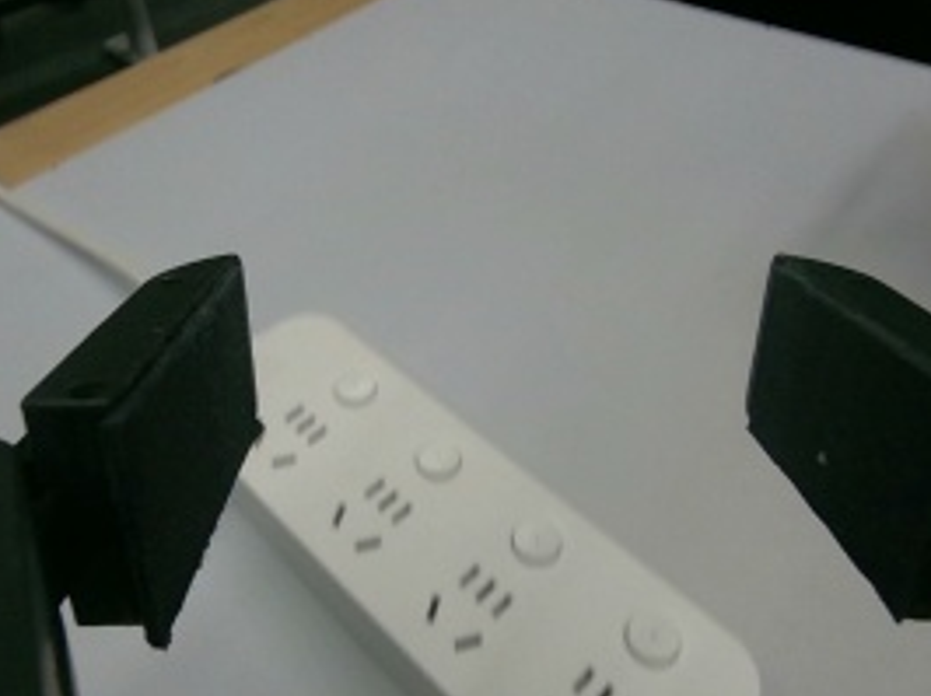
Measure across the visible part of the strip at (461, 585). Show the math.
Physical size ~ 6.8 cm
Edge pixels: (402, 660), (542, 485)
Size in pixels = sqrt((542 - 402)**2 + (660 - 485)**2) = 224 px
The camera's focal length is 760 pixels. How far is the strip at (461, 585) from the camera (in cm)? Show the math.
Depth = focal length * physical size / size in pixels = 760 * 6.8 / 224 = 23.1 cm
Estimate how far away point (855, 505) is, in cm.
8.9
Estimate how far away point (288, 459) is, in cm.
24.9
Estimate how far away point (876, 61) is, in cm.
49.5
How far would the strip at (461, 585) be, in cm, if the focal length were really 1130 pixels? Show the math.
Depth = focal length * physical size / size in pixels = 1130 * 6.8 / 224 = 34.3 cm
